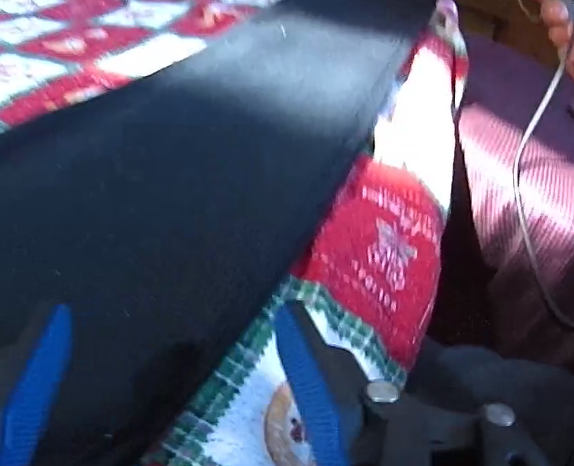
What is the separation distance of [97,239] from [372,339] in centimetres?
12.6

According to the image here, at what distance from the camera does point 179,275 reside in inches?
6.25

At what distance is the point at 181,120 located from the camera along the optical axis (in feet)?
0.71

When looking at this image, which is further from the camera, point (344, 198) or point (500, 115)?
point (500, 115)

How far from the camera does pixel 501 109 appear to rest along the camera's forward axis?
368 mm

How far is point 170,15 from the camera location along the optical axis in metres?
0.38

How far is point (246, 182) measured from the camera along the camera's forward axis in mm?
201

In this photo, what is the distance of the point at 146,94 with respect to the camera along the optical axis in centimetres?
22.8

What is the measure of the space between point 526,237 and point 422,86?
0.13 metres

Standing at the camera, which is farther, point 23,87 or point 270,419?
point 23,87

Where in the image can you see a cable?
(517, 172)

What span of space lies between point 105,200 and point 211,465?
0.12 metres

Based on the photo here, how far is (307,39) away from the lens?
0.974ft

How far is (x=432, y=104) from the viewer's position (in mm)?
281

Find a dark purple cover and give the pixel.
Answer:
[552,204]

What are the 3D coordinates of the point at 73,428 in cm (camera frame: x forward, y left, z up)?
(10.8, 6.0, -6.2)

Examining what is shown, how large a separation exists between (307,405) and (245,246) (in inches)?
3.79

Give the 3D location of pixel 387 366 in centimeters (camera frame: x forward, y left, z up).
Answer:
(19.0, -4.9, -6.1)
